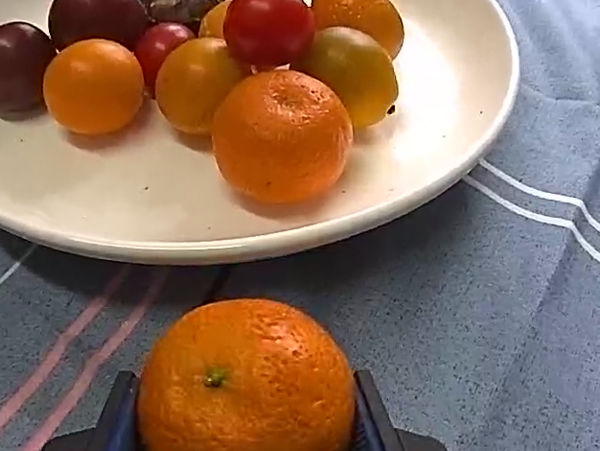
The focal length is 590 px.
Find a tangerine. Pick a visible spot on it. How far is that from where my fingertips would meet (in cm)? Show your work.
Where the fingertips would meet: pixel (251, 400), depth ≈ 12.9 cm
Tangerine: pixel (245, 408), depth ≈ 9.9 cm
Ahead = object depth - fingertip depth = 9.9 - 12.9 = -3.0 cm
Right of the fingertips ≈ -0.1 cm
Down from the fingertips ≈ -0.7 cm
Straight-line distance = sqrt(ahead^2 + right^2 + down^2) = sqrt((-3.0)^2 + (-0.1)^2 + (-0.7)^2) = 3.1 cm
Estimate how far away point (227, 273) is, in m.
0.19
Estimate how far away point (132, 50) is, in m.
0.23
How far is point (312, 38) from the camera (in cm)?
20.0
